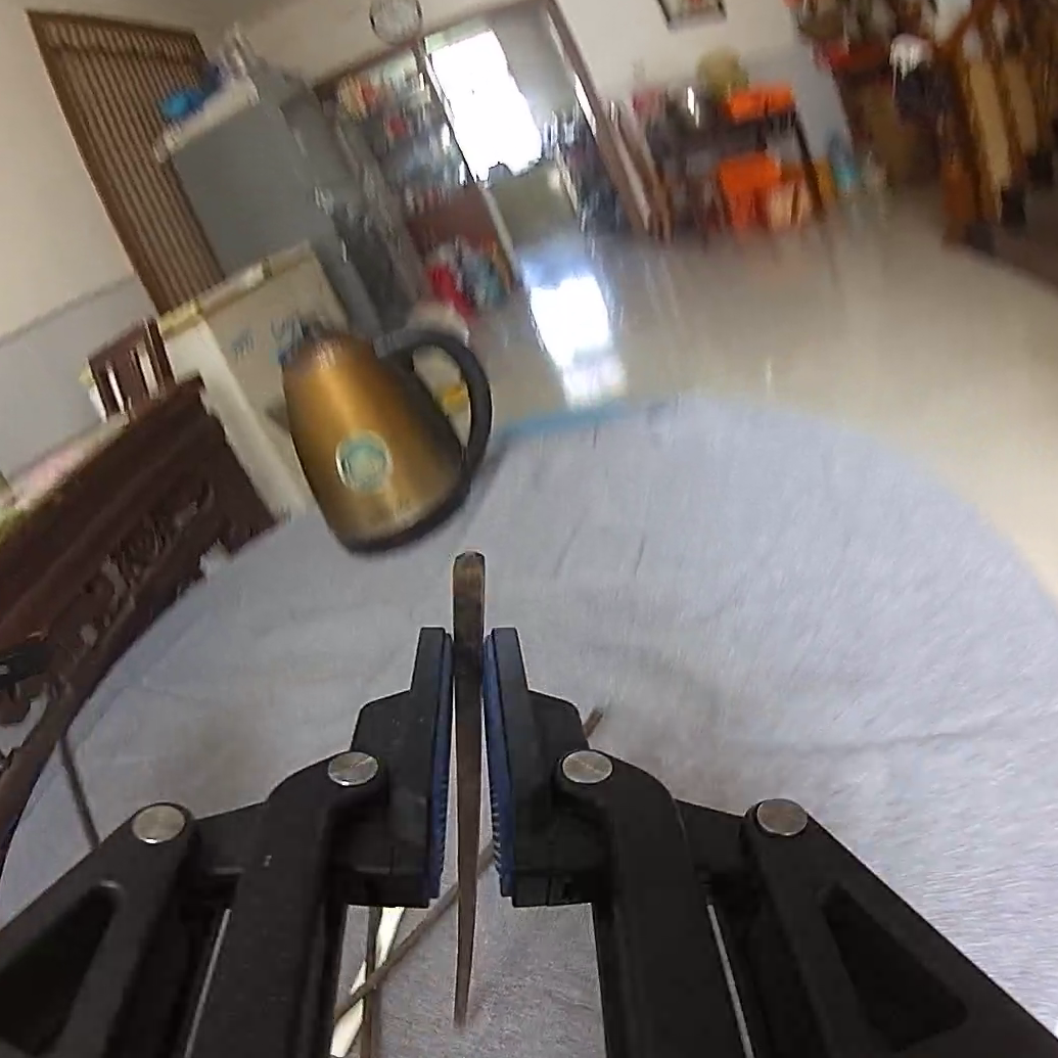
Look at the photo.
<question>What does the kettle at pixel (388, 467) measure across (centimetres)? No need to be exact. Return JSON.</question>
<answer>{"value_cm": 21}</answer>
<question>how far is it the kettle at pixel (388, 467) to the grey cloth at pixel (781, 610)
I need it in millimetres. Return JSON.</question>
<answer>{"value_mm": 381}</answer>
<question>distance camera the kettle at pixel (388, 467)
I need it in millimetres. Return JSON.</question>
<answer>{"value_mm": 608}</answer>
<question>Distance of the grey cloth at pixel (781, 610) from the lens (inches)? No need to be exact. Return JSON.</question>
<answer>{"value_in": 14}</answer>
